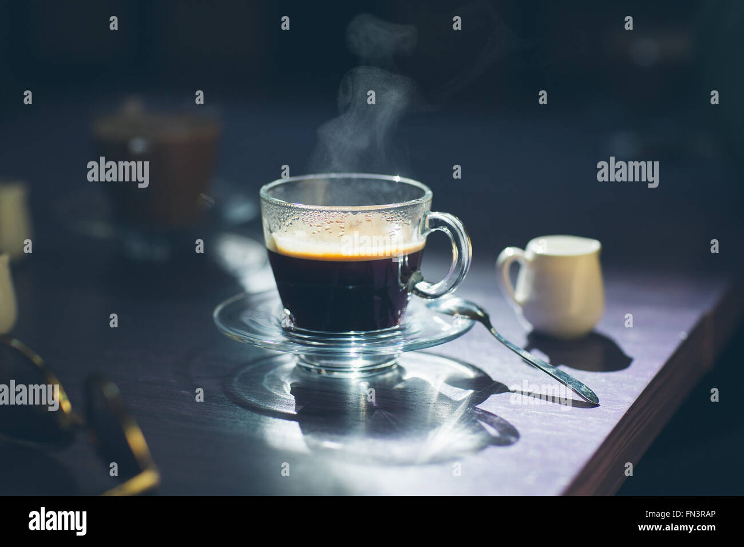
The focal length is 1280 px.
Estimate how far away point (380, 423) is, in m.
0.602
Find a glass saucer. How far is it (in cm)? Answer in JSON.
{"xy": [334, 347], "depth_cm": 63.7}
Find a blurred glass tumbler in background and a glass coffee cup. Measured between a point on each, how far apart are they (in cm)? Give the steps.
Blurred glass tumbler in background: pixel (166, 163), depth: about 92.0 cm
Glass coffee cup: pixel (354, 249), depth: about 66.0 cm
Offset across the image: about 15.3 cm
Depth offset = 92.0 - 66.0 = 26.0 cm
Straight-line distance = sqrt(offset across the image^2 + depth offset^2) = sqrt(15.3^2 + 26.0^2) = 30.2 cm
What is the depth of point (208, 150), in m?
0.948
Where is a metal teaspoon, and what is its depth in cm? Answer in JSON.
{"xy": [532, 359], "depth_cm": 65.8}
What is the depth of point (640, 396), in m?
0.629
